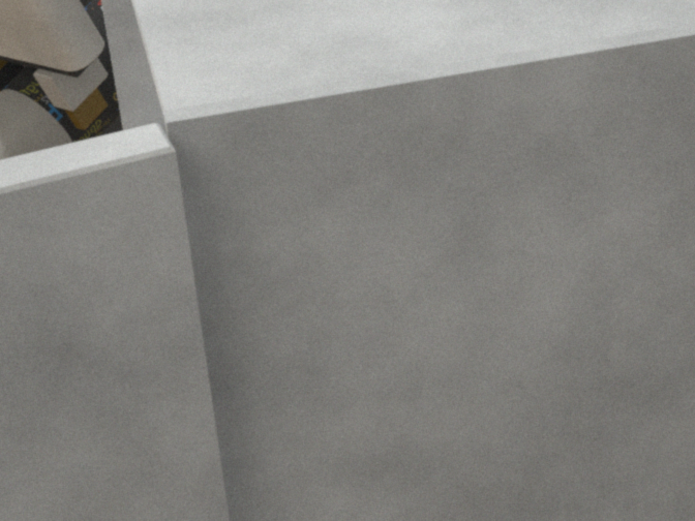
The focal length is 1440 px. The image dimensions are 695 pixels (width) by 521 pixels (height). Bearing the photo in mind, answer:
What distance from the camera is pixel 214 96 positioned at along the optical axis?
34.4cm

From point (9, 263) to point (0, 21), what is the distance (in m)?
0.478

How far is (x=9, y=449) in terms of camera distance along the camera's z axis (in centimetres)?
35.3

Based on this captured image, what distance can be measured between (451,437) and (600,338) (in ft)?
0.166

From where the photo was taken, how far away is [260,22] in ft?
1.232

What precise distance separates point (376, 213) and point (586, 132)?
0.057 meters

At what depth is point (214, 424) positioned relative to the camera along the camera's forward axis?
373 millimetres

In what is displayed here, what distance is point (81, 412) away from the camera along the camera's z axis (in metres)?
0.355

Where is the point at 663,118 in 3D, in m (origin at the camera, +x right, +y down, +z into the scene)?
(0.080, -0.036, 0.366)

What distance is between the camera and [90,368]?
0.349 m

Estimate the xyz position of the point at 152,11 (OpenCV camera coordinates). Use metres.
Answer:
(-0.052, -0.066, 0.385)

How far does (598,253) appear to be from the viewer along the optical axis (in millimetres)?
386

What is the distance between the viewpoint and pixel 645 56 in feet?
1.164

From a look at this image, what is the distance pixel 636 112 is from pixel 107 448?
0.158 metres

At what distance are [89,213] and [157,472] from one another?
0.082 metres

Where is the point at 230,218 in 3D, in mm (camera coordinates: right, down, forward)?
(-29, -10, 352)

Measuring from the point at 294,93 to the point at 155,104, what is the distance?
416 millimetres

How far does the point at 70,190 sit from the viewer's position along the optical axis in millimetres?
321
